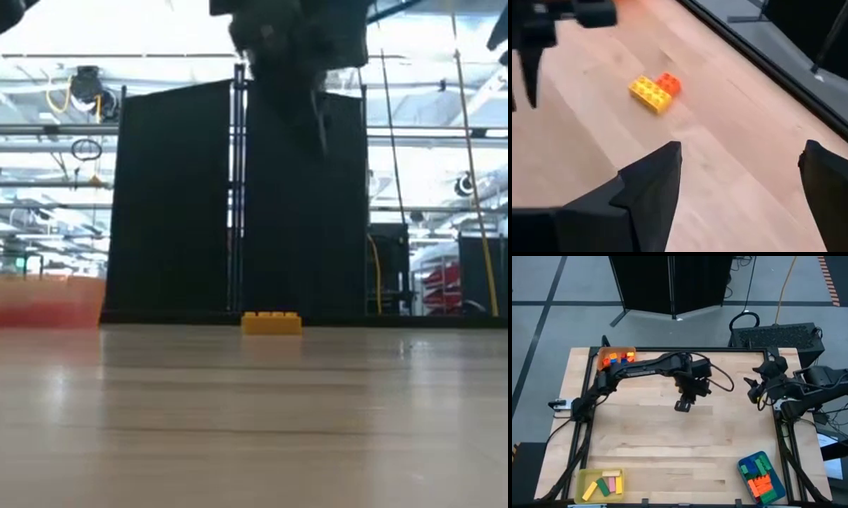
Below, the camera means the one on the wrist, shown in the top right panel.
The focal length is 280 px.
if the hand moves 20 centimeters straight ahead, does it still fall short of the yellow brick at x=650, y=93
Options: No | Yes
Yes
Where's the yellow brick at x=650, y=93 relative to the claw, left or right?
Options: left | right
left
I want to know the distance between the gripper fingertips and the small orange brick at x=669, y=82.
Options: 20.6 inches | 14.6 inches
14.6 inches
